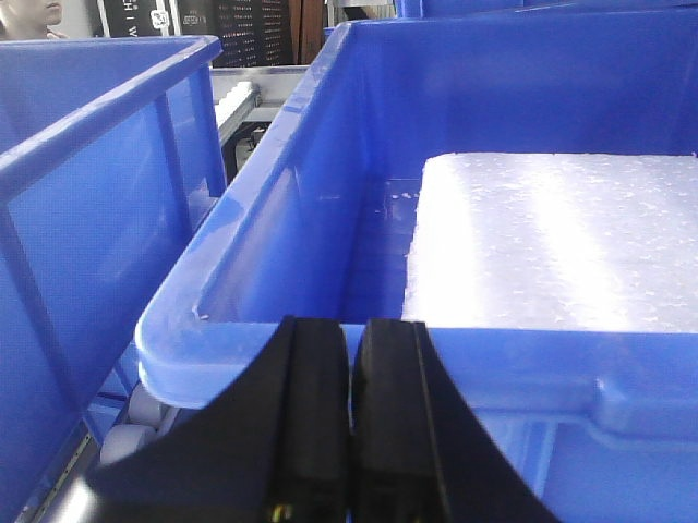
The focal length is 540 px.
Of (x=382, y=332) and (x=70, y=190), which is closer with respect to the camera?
(x=382, y=332)

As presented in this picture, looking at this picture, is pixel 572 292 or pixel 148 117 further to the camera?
pixel 148 117

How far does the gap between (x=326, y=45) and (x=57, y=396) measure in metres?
0.342

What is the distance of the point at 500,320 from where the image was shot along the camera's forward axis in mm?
270

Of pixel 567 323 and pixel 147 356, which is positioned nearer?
pixel 147 356

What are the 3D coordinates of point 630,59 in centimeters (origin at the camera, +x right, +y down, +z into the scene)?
(27.7, -16.8, 50.9)

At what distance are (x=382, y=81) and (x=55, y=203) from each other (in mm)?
352

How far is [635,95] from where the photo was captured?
0.522 m

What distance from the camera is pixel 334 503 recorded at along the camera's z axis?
72mm

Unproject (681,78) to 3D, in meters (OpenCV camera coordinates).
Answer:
(0.324, -0.150, 0.508)

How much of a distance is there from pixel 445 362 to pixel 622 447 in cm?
4.4

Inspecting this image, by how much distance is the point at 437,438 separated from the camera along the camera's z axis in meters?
0.080

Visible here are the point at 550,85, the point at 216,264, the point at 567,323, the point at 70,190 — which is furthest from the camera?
the point at 550,85

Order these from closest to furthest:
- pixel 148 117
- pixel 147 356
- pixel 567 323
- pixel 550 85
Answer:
pixel 147 356
pixel 567 323
pixel 148 117
pixel 550 85

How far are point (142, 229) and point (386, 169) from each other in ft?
0.936

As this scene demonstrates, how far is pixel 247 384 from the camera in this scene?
3.60 inches

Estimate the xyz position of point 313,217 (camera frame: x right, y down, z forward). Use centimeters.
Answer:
(-1.4, -1.3, 33.3)

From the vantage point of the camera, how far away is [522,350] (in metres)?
0.133

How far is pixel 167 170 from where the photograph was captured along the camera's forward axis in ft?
1.411

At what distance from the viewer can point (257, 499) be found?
6.1 cm

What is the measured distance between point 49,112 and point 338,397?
1.859 feet

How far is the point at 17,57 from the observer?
52.7 centimetres

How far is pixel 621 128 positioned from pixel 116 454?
525mm
